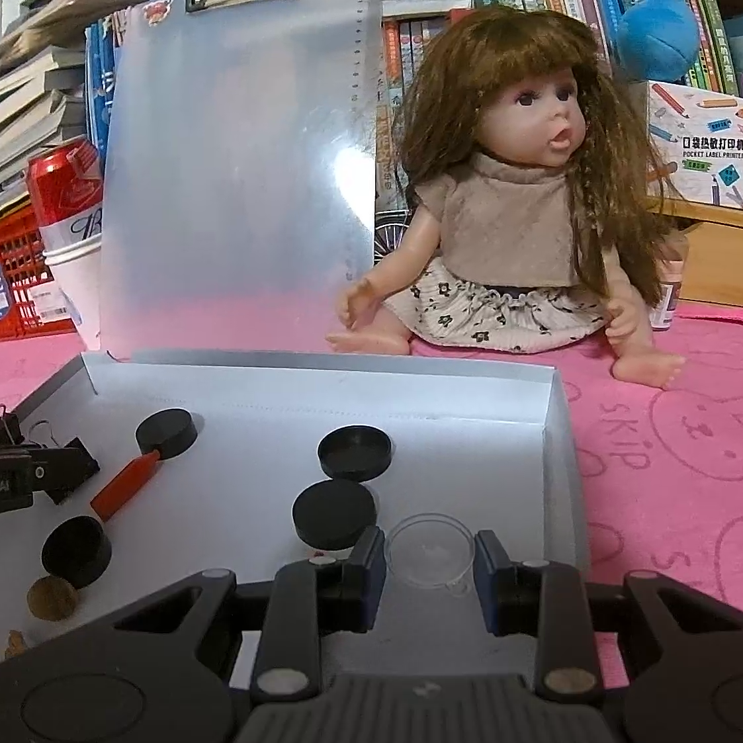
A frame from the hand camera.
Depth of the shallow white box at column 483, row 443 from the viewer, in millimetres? The camera is 232 millimetres from the shallow white box at column 483, row 443.
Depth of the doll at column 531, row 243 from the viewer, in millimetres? The camera is 292 millimetres from the doll at column 531, row 243.
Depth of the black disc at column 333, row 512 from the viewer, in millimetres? The camera is 194 millimetres from the black disc at column 333, row 512.
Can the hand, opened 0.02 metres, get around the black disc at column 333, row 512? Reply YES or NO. NO
